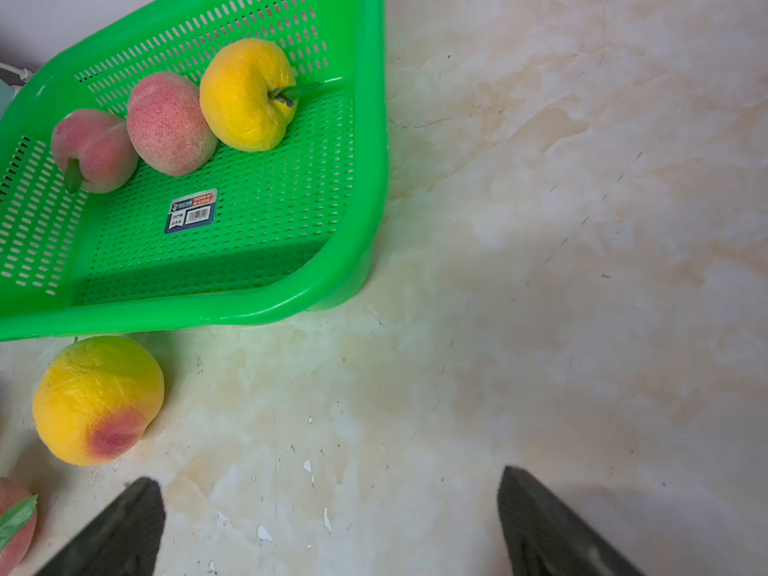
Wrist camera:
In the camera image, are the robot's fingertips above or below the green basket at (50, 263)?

below

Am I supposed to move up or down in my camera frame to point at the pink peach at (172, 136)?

up

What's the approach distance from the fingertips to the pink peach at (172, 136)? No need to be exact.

11 inches

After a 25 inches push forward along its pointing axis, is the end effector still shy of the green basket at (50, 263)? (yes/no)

no

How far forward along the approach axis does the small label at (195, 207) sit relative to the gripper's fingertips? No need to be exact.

11 inches

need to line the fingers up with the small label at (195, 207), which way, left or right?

left

